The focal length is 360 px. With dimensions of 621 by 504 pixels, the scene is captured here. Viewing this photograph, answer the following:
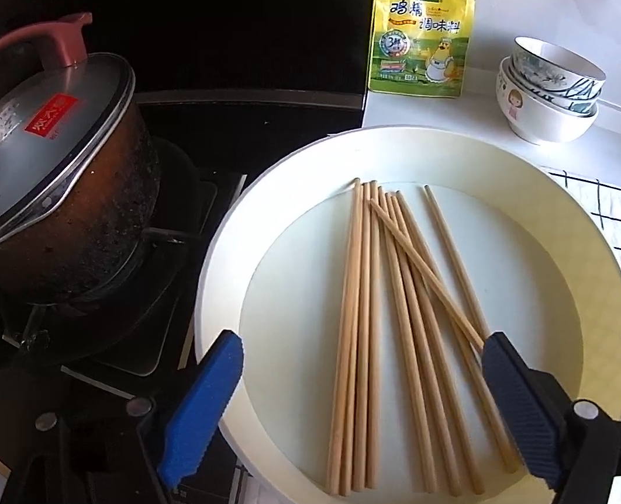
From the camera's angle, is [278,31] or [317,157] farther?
[278,31]

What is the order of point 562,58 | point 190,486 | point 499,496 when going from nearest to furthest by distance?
1. point 499,496
2. point 190,486
3. point 562,58

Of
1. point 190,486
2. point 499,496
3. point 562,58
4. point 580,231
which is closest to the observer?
point 499,496

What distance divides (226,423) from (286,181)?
168 millimetres

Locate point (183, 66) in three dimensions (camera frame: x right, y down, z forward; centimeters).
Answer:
(-17.3, -23.7, 40.1)

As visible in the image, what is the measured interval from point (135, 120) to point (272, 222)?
0.416 feet

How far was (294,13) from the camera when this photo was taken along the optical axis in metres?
0.325

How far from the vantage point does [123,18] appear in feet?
1.123

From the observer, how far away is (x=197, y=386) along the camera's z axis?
0.278 feet

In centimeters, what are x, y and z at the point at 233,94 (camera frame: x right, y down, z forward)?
(-10.5, -20.1, 42.6)

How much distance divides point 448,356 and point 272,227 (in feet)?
0.517

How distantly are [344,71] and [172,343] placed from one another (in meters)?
0.338

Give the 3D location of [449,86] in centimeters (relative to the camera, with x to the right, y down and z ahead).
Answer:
(17.6, -21.7, 40.5)

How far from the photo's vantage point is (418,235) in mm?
270

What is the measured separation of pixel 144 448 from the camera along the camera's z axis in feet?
0.204

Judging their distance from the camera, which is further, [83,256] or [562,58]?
[562,58]

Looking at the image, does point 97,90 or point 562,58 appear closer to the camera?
point 97,90

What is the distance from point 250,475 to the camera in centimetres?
20.3

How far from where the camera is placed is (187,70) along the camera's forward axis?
0.405 m

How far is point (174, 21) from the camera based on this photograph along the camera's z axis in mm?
346

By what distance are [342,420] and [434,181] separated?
211 millimetres

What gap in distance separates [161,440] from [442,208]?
27.5 centimetres

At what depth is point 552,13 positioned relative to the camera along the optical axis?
300 mm
